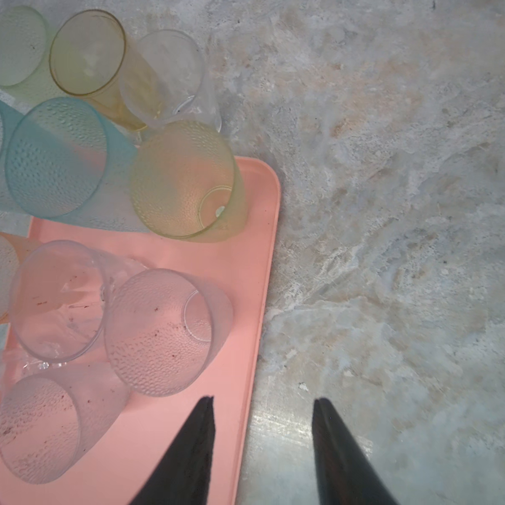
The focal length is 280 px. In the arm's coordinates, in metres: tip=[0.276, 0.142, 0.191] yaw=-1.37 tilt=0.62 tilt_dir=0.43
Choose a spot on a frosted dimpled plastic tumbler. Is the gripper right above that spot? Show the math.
Frosted dimpled plastic tumbler: at (62, 407)
Where the gripper would land: (291, 334)
Error right in the image ≈ -0.168 m
Error up in the image ≈ -0.041 m
Image right, in the arm's axes = (cos(yaw), sin(yaw)) = (cos(-1.37), sin(-1.37)) = (0.199, -0.980)
Image up, in the arm's axes = (-sin(yaw), cos(yaw)) = (0.980, 0.199)
Move = error right × image right + error up × image up = -0.168 × (0.199, -0.980) + (-0.041) × (0.980, 0.199) = (-0.074, 0.156) m
Goal = tip + move = (0.276, 0.142) + (-0.074, 0.156) = (0.202, 0.298) m
Length of the move = √((-0.074)² + 0.156²) = 0.173 m
Lined up (within 0.02 m)? 0.173 ≥ 0.02, so no
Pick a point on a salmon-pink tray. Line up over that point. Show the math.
Salmon-pink tray: at (109, 474)
Where the gripper would land: (291, 334)
Error right in the image ≈ -0.182 m
Error up in the image ≈ -0.129 m
Image right, in the arm's axes = (cos(yaw), sin(yaw)) = (cos(-1.37), sin(-1.37)) = (0.199, -0.980)
Image up, in the arm's axes = (-sin(yaw), cos(yaw)) = (0.980, 0.199)
Move = error right × image right + error up × image up = -0.182 × (0.199, -0.980) + (-0.129) × (0.980, 0.199) = (-0.163, 0.153) m
Goal = tip + move = (0.276, 0.142) + (-0.163, 0.153) = (0.113, 0.295) m
Length of the move = √((-0.163)² + 0.153²) = 0.224 m
Lined up before the move (within 0.02 m)? 0.224 ≥ 0.02, so no
